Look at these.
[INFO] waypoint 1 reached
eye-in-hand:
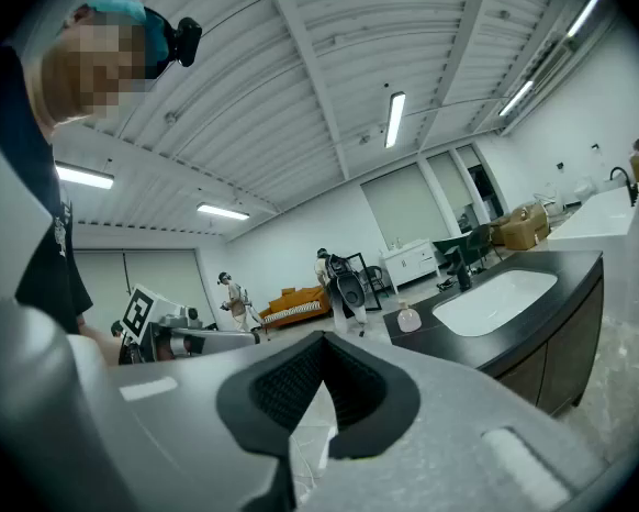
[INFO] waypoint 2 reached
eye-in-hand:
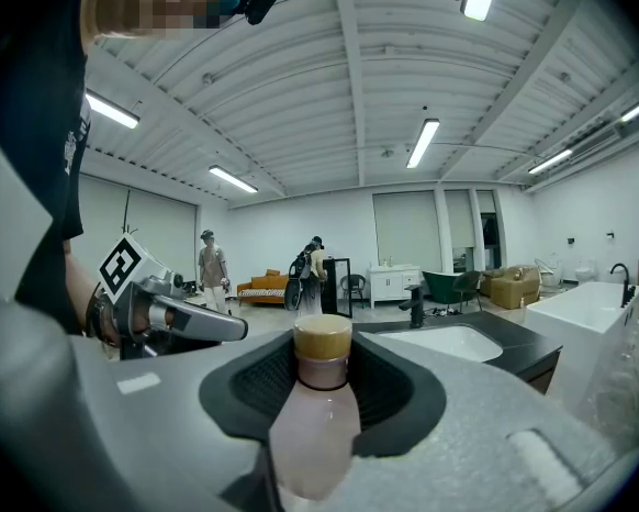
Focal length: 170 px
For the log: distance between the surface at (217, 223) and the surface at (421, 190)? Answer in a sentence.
As the crow flies, the surface at (217, 223) to the surface at (421, 190) is 5.27 m.

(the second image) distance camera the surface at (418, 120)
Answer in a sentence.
The distance from the camera to the surface at (418, 120) is 1.66 m.

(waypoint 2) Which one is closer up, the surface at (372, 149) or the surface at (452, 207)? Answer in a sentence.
Between the surface at (372, 149) and the surface at (452, 207), the one more in the foreground is the surface at (372, 149).

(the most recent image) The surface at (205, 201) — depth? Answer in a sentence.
From the lens, the surface at (205, 201) is about 3.67 m away.

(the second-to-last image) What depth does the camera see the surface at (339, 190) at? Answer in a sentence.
The camera sees the surface at (339, 190) at a depth of 3.72 m.

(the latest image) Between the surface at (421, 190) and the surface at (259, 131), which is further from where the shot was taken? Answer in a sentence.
Comparing the surface at (259, 131) with the surface at (421, 190), the object at greater depth is the surface at (421, 190).

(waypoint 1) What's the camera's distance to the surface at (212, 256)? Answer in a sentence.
Judging by eye, the surface at (212, 256) is 3.91 m from the camera.

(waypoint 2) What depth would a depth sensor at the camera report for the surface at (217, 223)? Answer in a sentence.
The surface at (217, 223) appears at a camera distance of 4.09 m.

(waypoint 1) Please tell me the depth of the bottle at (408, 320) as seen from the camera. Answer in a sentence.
Relative to the camera, the bottle at (408, 320) sits at a depth of 0.49 m.

